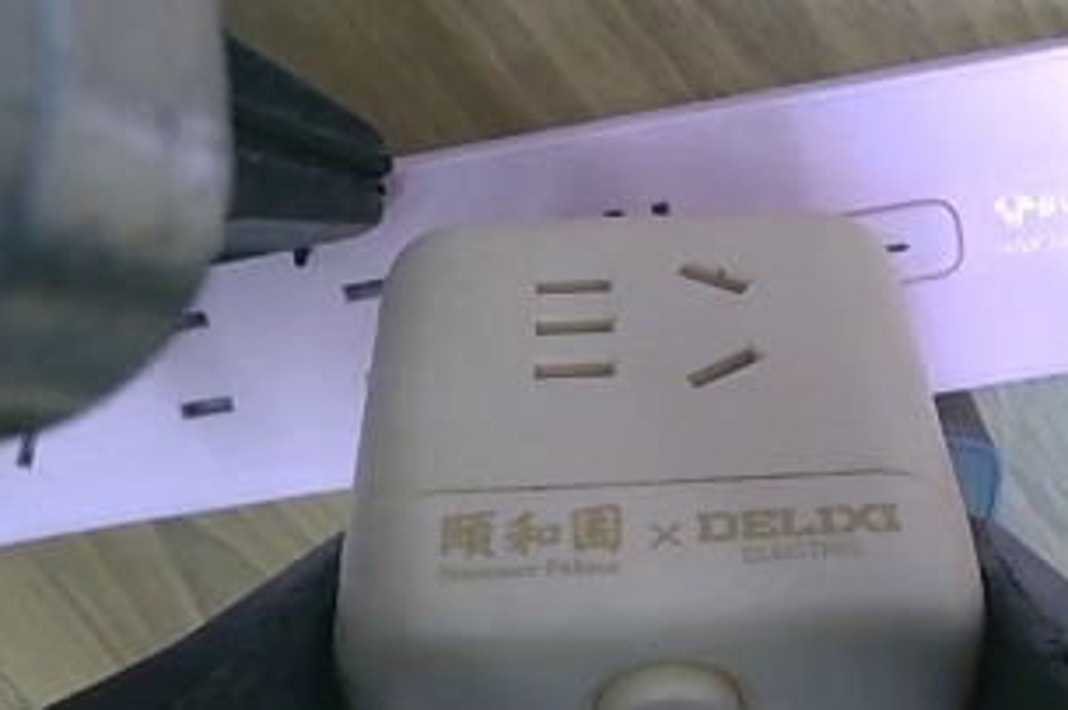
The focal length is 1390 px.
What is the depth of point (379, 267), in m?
0.191
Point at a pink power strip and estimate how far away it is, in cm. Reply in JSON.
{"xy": [1013, 173], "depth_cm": 18.2}
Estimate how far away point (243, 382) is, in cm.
19.5
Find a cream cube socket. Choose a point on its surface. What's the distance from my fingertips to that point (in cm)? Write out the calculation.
Where the fingertips would meet: pixel (672, 552), depth ~ 14.9 cm
Cream cube socket: pixel (656, 645), depth ~ 11.5 cm
Ahead = object depth - fingertip depth = 11.5 - 14.9 = -3.4 cm
Right of the fingertips ~ 0.0 cm
Down from the fingertips ~ 0.3 cm
Total distance = sqrt(ahead**2 + right**2 + down**2) = sqrt((-3.4)**2 + 0.0**2 + 0.3**2) = 3.4 cm
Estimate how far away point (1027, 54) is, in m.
0.179
